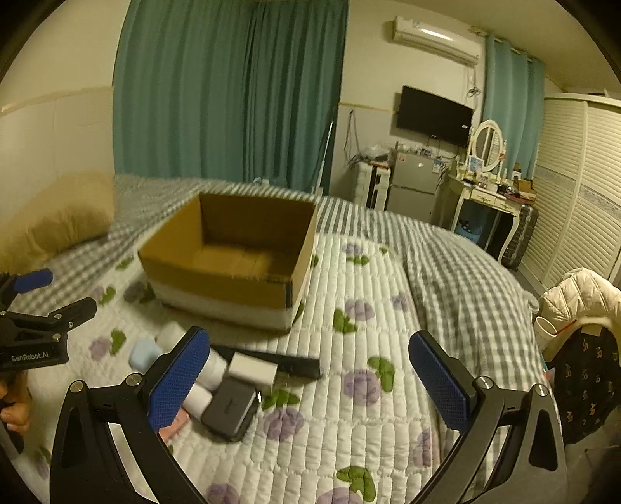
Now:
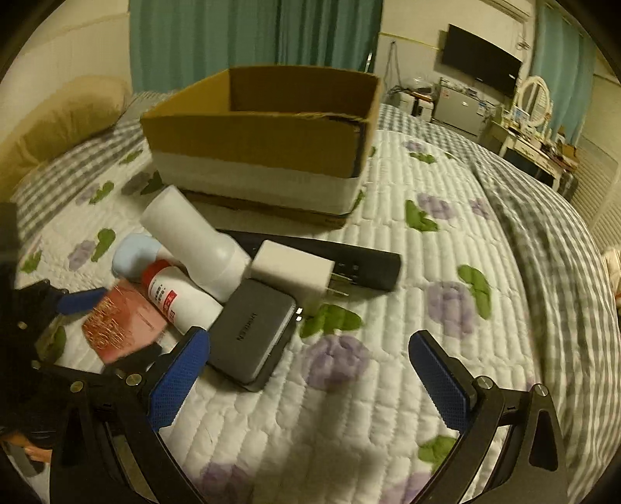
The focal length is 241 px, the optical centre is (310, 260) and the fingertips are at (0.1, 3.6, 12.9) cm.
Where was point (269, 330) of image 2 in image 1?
[241, 408]
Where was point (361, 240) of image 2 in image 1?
[300, 344]
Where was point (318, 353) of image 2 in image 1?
[273, 419]
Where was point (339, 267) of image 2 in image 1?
[282, 368]
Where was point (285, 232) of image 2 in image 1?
[248, 340]
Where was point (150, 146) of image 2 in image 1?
[142, 264]
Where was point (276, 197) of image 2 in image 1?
[239, 319]
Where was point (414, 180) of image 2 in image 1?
[346, 287]
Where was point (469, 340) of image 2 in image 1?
[373, 407]
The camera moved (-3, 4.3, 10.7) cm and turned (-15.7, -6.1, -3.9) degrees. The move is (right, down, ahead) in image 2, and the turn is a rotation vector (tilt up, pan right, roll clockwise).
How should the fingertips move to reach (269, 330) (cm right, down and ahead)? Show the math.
Same point in image 1: (241, 408)
Lens distortion: too large to triangulate
Depth by eye ≈ 13.5 cm
Right of the camera ≈ -2.4 cm
Down from the camera ≈ 4.1 cm
From the fingertips = (right, down, depth) - fingertips = (-2.4, 4.1, 13.5) - (0.1, 3.6, 12.9) = (-2.5, 0.5, 0.6) cm
Between the fingers? maybe
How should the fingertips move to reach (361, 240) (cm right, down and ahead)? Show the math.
Same point in image 1: (300, 344)
Lens distortion: small
With the camera's turn undone = (300, 344) rotated by (15.7, 6.1, 3.9) degrees = (322, 275)
Parallax in x = 322 - 361 = -39 px
Pixels from centre = 322 - 310 = 12 px
Depth = (focal length · move right - pixels from centre · move ahead) / parallax = (241 · (-3) - 12 · 10.7) / (-39) = (-723 - 128.4) / (-39) = -851.4 / (-39) = 21.8 cm
Right of the camera ≈ 4.8 cm
Down from the camera ≈ -1.8 cm
From the fingertips = (right, down, depth) - fingertips = (4.8, -1.8, 21.8) - (0.1, 3.6, 12.9) = (4.7, -5.4, 8.9) cm
Between the fingers? no
